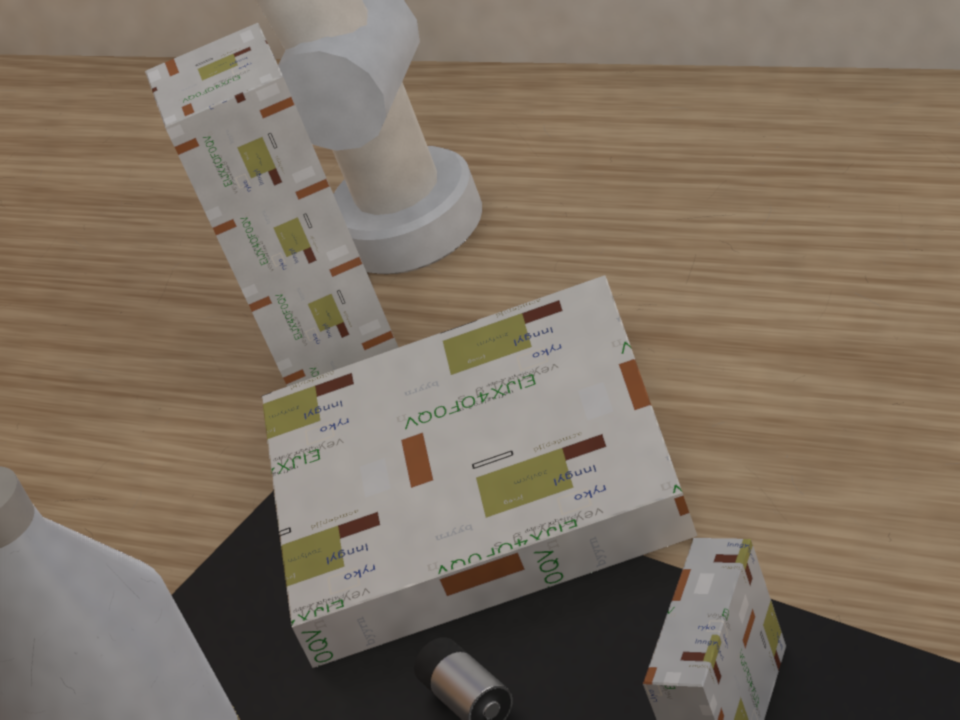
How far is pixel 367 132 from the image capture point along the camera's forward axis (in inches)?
54.92

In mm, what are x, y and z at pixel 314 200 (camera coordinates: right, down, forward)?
(-93, -90, 1315)

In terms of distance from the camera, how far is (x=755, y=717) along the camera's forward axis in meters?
1.077

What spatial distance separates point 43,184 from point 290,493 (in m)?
0.503

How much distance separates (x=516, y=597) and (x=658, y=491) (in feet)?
0.304

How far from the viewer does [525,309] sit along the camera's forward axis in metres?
1.332

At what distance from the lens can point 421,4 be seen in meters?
1.613

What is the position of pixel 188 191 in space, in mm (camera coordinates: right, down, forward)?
(-201, -116, 1613)

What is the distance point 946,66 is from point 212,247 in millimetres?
489

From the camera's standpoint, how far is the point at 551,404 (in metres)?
1.260

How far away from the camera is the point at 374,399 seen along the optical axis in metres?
1.311

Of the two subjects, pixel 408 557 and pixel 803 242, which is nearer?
pixel 408 557

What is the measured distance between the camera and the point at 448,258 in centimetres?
145.6

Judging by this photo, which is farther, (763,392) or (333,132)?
(333,132)

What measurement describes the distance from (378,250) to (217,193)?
6.81 inches

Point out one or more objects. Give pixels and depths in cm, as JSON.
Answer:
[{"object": "box", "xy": [467, 472], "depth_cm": 123.8}]

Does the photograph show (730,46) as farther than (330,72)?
Yes

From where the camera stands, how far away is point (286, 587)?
4.144 ft
